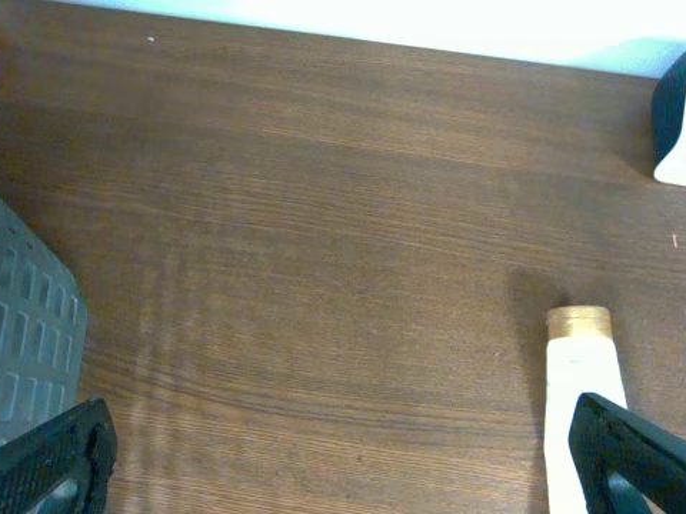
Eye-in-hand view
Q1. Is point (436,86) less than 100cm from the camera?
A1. Yes.

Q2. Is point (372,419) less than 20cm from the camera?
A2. No.

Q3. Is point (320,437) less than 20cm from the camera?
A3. No.

